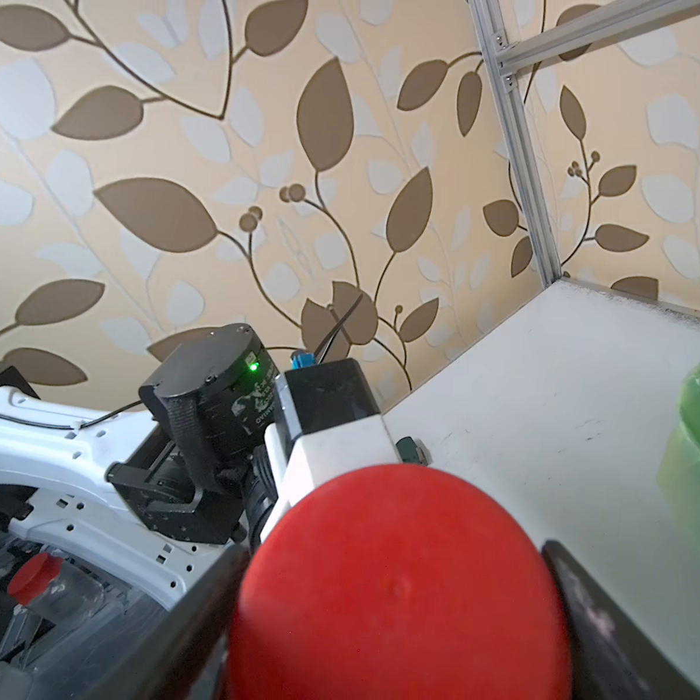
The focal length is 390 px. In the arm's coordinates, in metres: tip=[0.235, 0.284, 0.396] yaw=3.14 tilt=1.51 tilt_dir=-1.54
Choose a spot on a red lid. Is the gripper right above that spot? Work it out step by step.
Red lid: pixel (401, 594)
Spot straight below the gripper: (391, 566)
Error right in the image ≈ 0.008 m
Error up in the image ≈ -0.015 m
Image right, in the arm's axes = (cos(yaw), sin(yaw)) = (cos(3.14), sin(3.14)) = (-1.000, 0.002)
Image up, in the arm's axes = (-sin(yaw), cos(yaw)) = (-0.002, -1.000)
Move = error right · image right + error up · image up = 0.008 · (-1.000, 0.002) + (-0.015) · (-0.002, -1.000) = (-0.008, 0.015) m
Target = tip + move = (0.235, 0.284) + (-0.008, 0.015) = (0.227, 0.299) m
Length of the move = √((-0.008)² + 0.015²) = 0.017 m
Lined up (within 0.02 m)? 0.017 < 0.02, so yes
